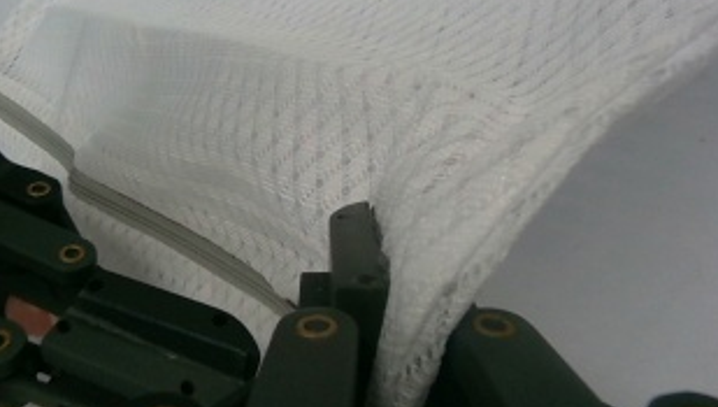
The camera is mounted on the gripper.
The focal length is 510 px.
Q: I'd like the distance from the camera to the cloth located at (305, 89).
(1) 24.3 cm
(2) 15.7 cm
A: (2)
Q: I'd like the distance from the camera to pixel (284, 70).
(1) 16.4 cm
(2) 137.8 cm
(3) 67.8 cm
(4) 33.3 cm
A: (1)
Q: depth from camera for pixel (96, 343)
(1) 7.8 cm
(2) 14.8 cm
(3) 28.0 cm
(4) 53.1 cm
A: (1)
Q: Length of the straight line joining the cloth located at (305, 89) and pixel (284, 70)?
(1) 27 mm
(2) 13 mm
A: (2)
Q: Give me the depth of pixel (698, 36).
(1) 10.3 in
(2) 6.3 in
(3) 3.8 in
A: (3)
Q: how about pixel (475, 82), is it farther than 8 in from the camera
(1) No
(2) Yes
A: (1)
